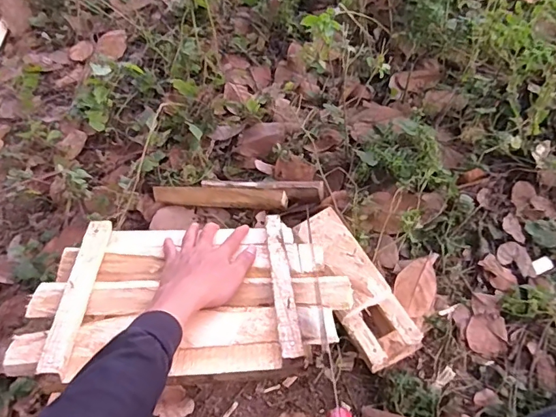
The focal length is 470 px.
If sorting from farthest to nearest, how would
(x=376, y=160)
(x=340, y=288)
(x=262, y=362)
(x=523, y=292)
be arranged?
(x=376, y=160) > (x=523, y=292) > (x=340, y=288) > (x=262, y=362)

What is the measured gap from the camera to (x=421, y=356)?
2.475ft

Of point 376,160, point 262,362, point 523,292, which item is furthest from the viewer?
point 376,160

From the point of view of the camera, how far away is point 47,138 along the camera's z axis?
985 millimetres

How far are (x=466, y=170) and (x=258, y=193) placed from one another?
1.299 ft

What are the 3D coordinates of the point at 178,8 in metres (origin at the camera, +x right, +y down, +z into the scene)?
(-0.258, -0.519, 1.228)

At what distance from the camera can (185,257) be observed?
0.595 meters

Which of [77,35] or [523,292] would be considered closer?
[523,292]

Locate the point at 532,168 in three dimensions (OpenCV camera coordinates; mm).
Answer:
(472, -75, 874)

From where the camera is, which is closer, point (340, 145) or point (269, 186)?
point (269, 186)

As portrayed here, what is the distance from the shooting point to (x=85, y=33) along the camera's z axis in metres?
1.250

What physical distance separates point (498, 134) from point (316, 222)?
379 mm

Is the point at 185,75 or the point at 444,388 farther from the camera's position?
the point at 185,75

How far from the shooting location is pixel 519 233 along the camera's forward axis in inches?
33.66

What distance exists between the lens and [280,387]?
756mm

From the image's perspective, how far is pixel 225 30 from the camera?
119.2 cm

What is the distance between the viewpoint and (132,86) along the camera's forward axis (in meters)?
1.120

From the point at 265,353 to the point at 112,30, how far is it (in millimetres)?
1058

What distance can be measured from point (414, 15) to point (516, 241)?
0.529m

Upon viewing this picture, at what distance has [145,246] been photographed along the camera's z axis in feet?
2.176

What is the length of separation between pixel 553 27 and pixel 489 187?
440 millimetres

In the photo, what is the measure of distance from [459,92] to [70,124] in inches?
33.36

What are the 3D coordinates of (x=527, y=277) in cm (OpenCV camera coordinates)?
(41.8, 11.5, 79.1)
